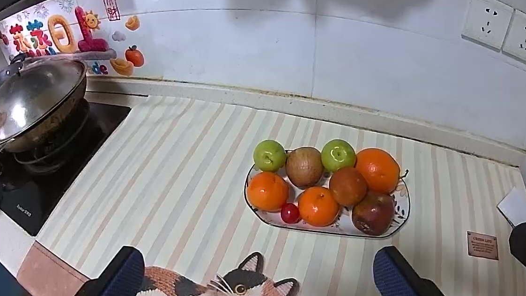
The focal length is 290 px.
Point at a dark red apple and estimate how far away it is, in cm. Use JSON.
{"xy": [373, 214], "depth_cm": 38.4}
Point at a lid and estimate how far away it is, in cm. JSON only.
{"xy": [31, 107], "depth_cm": 44.7}
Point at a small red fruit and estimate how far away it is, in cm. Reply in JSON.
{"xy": [290, 212], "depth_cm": 42.5}
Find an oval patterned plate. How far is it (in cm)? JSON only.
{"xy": [402, 211], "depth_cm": 42.5}
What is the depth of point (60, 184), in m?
0.527
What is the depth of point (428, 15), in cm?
37.2
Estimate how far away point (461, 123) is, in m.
0.496
